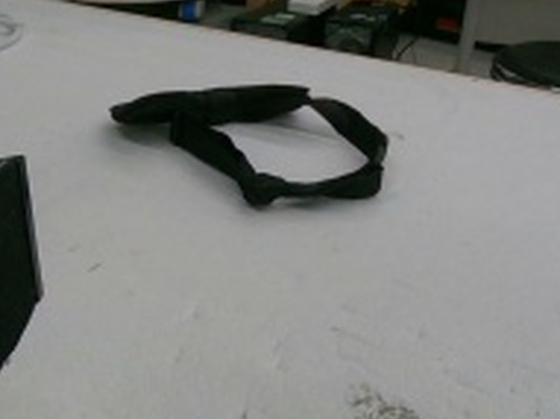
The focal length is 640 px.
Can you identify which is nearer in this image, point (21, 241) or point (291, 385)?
point (21, 241)

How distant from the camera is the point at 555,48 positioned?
1289mm

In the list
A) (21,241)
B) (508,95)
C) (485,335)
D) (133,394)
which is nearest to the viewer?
(21,241)

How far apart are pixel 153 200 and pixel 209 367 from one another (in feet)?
0.313

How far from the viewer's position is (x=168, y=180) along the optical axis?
0.275m

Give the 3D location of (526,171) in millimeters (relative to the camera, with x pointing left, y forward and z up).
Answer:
(-114, 300, 18)

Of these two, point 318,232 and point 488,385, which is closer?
point 488,385

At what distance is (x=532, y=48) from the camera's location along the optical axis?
1284 mm

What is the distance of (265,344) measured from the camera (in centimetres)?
19.3

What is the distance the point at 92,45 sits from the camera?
44.0 centimetres

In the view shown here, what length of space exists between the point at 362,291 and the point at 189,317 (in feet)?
0.191

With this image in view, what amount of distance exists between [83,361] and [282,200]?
0.365 feet

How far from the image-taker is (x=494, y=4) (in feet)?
5.883

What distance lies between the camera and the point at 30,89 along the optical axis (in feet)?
1.182

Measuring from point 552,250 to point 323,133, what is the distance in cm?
12.7

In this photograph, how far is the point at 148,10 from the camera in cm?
302.7

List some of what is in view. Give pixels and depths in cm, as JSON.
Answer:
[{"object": "strap", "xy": [262, 142], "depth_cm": 31.3}]

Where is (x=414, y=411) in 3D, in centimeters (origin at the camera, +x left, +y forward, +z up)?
(-3.5, 17.4, -5.3)
